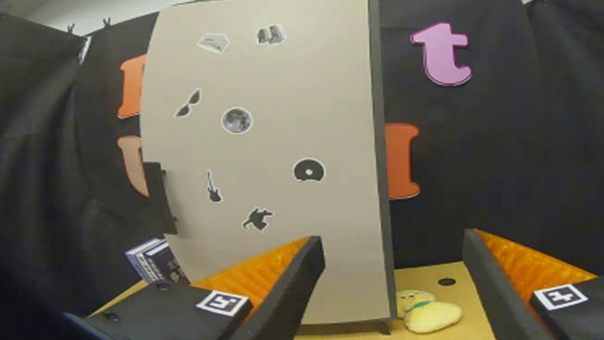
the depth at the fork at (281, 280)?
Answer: Not in this picture.
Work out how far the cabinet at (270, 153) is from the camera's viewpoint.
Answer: 433 millimetres.
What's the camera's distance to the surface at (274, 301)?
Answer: 101 millimetres.
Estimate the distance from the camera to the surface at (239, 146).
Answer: 437 millimetres.
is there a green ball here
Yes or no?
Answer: No.
